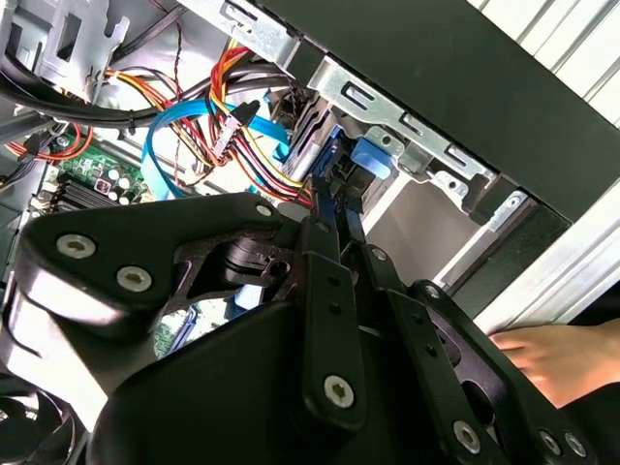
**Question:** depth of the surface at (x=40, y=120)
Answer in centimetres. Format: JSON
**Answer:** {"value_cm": 24.6}

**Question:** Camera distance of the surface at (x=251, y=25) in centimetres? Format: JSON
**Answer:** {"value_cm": 12.5}

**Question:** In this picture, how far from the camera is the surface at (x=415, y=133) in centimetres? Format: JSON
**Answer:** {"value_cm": 14.3}

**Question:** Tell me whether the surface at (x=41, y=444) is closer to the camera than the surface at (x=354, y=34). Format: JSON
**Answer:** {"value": false}

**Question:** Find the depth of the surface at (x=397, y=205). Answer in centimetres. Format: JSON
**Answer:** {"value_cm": 29.7}

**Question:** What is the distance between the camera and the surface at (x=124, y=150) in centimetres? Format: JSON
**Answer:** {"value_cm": 30.3}

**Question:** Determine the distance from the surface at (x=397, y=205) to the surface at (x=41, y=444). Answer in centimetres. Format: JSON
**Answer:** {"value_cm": 35.7}

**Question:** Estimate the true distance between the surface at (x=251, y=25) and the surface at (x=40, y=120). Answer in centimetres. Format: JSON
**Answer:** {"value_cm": 19.7}

